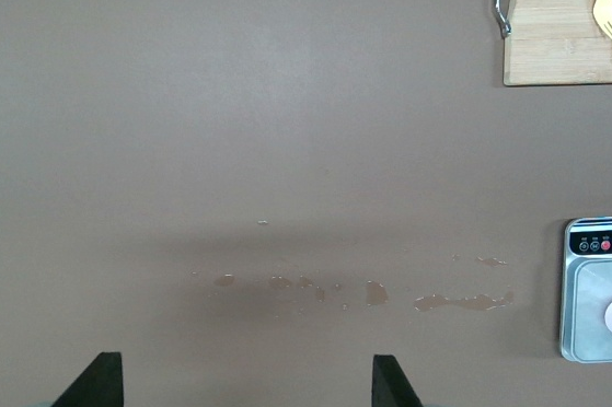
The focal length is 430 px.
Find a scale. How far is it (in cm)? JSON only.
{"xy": [592, 275], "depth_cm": 55.1}
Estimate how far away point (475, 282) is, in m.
0.584
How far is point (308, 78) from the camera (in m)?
0.543
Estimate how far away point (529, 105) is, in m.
0.550
